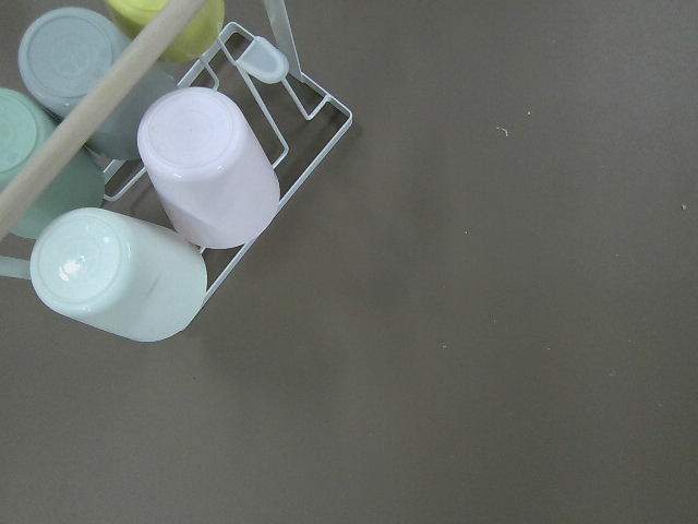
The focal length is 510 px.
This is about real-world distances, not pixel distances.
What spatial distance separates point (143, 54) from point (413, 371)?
0.960 ft

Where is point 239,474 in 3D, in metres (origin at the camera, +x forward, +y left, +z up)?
(0.404, 0.088, -0.167)

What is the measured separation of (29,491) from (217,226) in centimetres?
28.7

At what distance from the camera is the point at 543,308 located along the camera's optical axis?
41.6cm

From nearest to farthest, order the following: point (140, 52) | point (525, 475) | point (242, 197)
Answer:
point (140, 52) < point (242, 197) < point (525, 475)

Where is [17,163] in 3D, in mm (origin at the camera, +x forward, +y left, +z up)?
(266, 174, 53)

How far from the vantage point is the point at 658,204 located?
423 mm

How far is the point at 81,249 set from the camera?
25.8 cm

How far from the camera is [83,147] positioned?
329 mm

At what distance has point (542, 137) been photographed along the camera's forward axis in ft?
1.405

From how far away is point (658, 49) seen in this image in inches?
17.12

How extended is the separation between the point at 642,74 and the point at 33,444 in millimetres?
593

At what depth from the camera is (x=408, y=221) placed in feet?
1.384

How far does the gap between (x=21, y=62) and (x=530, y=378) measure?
0.403m

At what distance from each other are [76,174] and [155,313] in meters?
0.102

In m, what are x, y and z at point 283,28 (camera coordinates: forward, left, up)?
(0.354, 0.046, 0.165)

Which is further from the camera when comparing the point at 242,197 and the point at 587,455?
the point at 587,455

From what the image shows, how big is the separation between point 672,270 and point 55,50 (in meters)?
0.464

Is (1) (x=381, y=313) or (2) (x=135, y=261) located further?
(1) (x=381, y=313)

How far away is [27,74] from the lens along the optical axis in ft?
0.873

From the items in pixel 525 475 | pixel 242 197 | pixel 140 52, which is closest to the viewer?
pixel 140 52

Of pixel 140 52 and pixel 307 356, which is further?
pixel 307 356

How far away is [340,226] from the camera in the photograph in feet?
1.383
